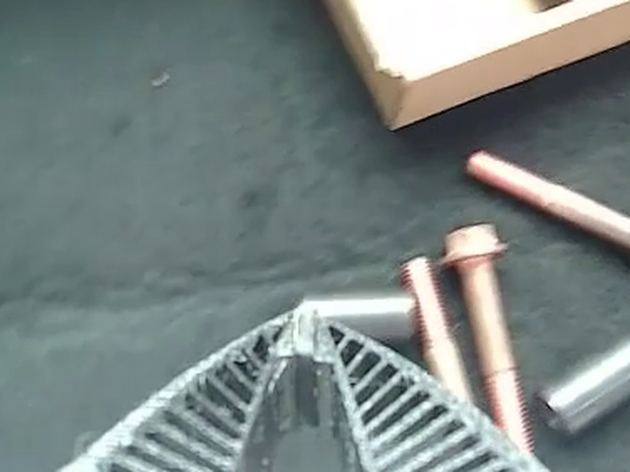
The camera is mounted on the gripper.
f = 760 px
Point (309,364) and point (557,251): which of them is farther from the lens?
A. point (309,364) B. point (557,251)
B. point (557,251)
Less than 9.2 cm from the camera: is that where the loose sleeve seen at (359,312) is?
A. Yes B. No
B. No
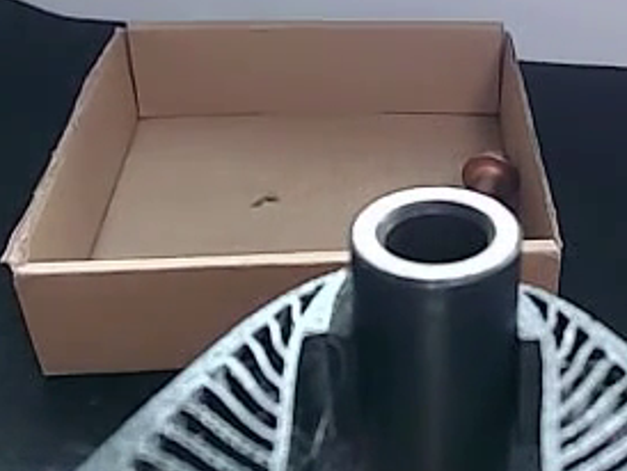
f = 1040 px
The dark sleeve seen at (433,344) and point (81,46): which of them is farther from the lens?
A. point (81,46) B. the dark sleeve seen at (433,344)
A. point (81,46)
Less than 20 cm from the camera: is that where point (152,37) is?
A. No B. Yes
A. No
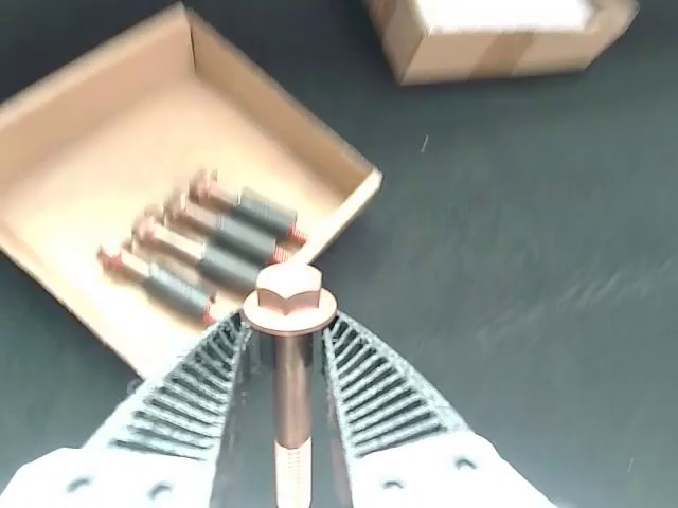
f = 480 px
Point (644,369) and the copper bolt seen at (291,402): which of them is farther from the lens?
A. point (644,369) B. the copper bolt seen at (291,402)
A. point (644,369)
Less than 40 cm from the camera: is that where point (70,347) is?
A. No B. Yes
B. Yes
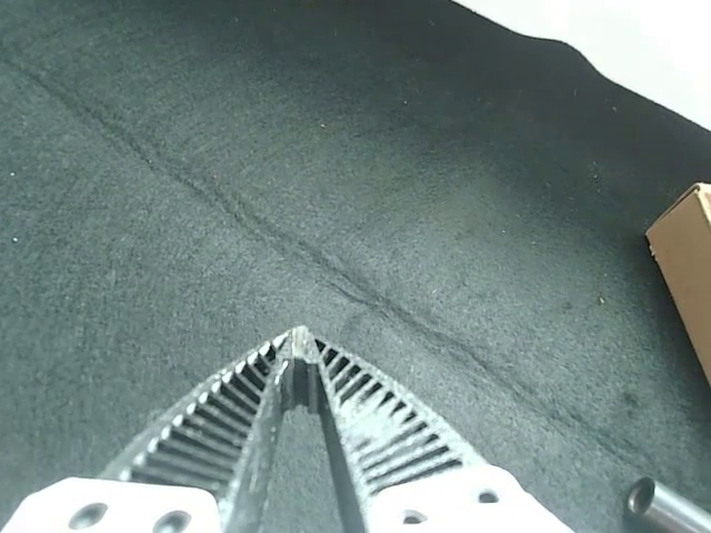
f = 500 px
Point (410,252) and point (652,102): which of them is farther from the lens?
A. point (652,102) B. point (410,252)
A. point (652,102)
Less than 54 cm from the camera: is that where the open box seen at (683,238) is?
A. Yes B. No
A. Yes
